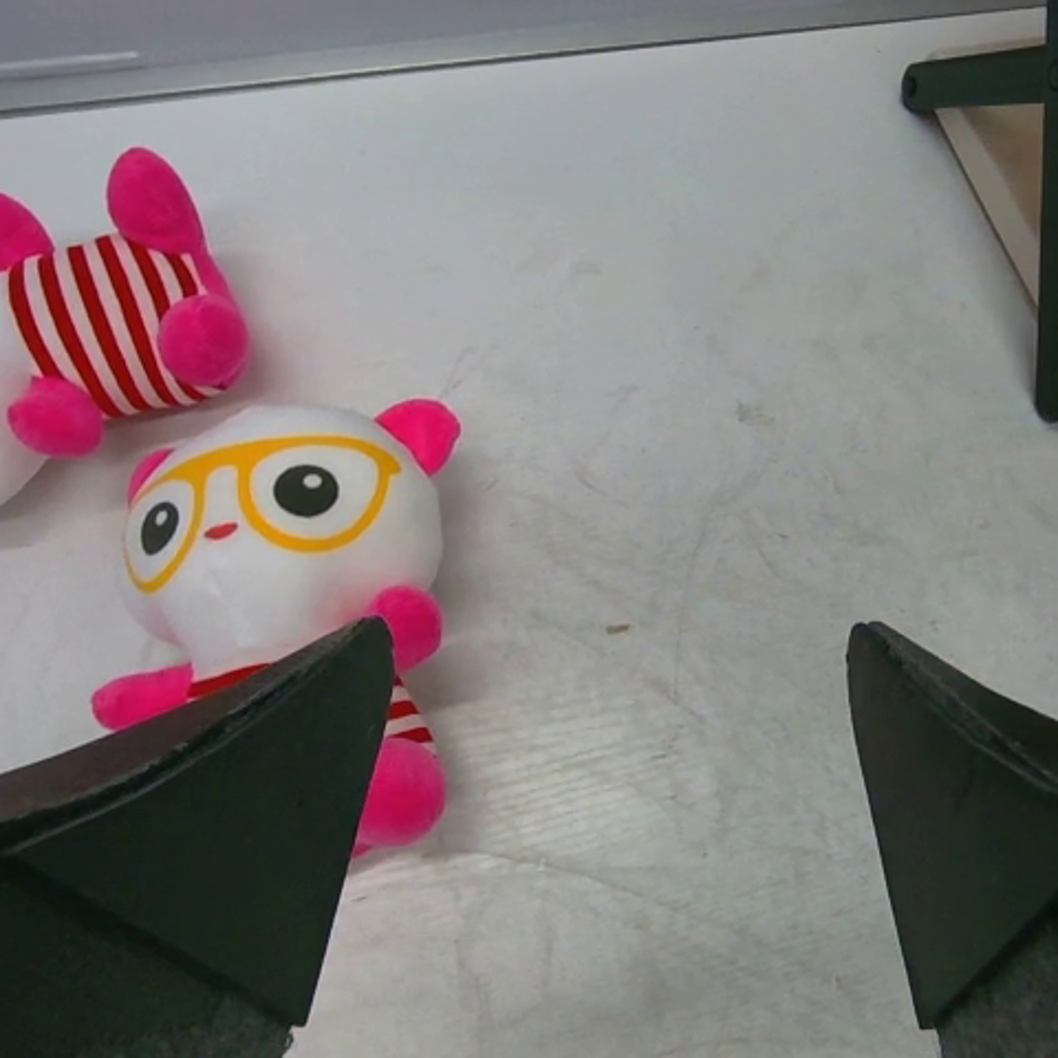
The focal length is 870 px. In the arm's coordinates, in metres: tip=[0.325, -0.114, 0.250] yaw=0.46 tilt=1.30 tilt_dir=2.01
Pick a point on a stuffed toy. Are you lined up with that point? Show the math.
Stuffed toy: at (120, 325)
Going straight down, the gripper lands at: (600, 800)
Error right in the picture: about -0.209 m
Error up in the picture: about 0.178 m
Picture right, in the arm's axes = (cos(yaw), sin(yaw)) = (cos(0.46), sin(0.46)) = (0.896, 0.444)
Picture up, in the arm's axes = (-sin(yaw), cos(yaw)) = (-0.444, 0.896)
Move = error right * picture right + error up * picture up = -0.209 * (0.896, 0.444) + 0.178 * (-0.444, 0.896) = (-0.266, 0.067) m
New position = tip + move = (0.325, -0.114) + (-0.266, 0.067) = (0.059, -0.047) m
Length of the move = sqrt((-0.266)^2 + 0.067^2) = 0.274 m
Lined up (within 0.02 m)? 0.274 >= 0.02, so no
